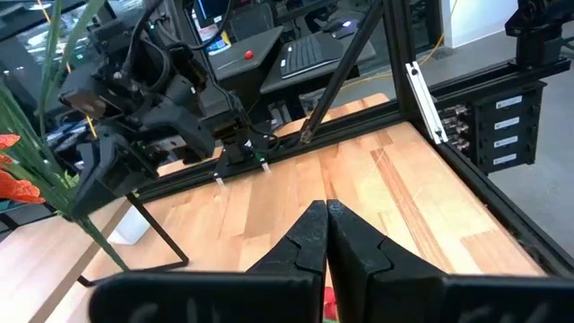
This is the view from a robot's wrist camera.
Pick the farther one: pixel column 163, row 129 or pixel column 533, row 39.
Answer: pixel column 533, row 39
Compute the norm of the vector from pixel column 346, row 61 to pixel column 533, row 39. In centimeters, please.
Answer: ~34.2 cm
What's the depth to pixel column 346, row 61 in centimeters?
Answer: ~51.9 cm
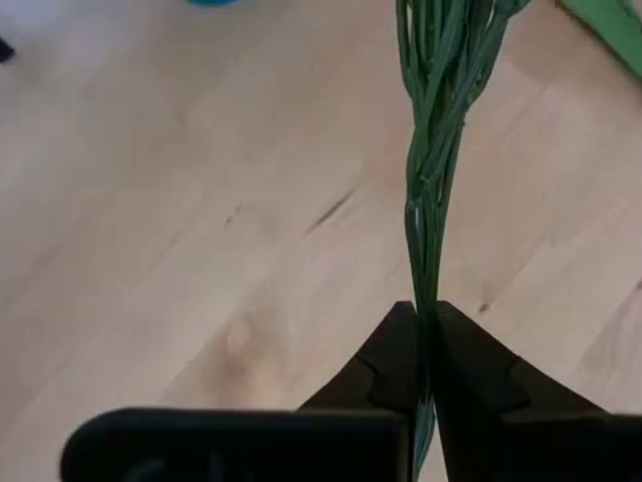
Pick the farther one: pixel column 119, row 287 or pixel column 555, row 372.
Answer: pixel column 119, row 287
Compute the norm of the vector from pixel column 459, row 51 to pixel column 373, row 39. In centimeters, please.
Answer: ~17.2 cm
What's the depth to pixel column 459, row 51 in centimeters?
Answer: ~8.6 cm
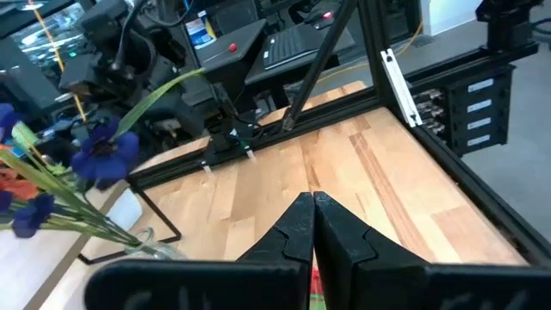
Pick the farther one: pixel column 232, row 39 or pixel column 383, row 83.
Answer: pixel column 232, row 39
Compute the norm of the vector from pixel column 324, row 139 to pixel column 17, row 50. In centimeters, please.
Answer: ~415.8 cm
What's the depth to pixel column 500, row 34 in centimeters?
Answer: ~52.8 cm
